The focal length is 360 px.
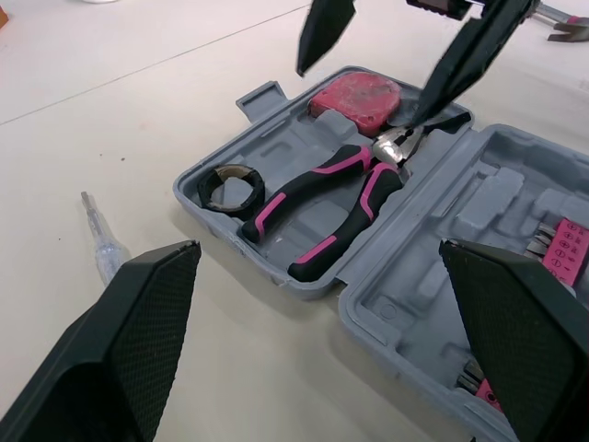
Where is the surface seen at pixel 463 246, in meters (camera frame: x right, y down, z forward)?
(0.043, 0.006, 0.090)

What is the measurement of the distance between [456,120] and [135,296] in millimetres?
270

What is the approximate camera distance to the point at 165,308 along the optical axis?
0.07m

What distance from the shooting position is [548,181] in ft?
0.77

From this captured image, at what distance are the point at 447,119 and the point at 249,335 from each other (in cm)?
21.5

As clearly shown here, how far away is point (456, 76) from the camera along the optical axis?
0.515ft

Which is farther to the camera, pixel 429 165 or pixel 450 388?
pixel 429 165

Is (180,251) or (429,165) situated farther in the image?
(429,165)

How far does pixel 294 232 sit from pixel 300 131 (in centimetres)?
9.9

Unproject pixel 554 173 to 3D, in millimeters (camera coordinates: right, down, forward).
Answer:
(177, -33, 239)

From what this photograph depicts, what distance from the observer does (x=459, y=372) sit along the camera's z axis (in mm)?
161

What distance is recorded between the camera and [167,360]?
7.7 cm

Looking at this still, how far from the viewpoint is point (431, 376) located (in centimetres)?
16.0

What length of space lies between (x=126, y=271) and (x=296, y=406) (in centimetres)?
12.3

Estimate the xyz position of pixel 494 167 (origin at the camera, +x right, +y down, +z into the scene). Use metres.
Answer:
(0.139, -0.038, 0.244)

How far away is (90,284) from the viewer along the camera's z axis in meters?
0.21

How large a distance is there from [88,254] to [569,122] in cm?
38.4

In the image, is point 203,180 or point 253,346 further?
point 203,180

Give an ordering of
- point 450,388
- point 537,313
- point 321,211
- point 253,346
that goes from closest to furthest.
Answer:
point 537,313 < point 450,388 < point 253,346 < point 321,211

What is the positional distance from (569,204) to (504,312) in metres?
0.19

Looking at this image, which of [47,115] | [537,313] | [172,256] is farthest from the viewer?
[47,115]

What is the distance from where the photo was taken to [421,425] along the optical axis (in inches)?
6.06

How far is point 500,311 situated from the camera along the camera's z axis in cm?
7.4
